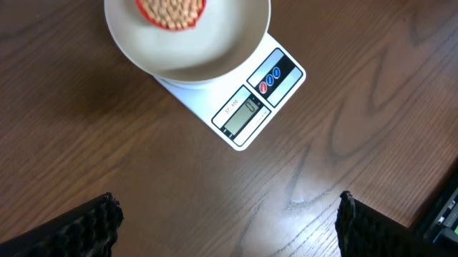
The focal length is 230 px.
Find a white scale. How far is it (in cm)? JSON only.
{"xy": [237, 103], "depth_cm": 31.6}
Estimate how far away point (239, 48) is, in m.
0.289
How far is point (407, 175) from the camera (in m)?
0.350
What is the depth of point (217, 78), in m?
0.233
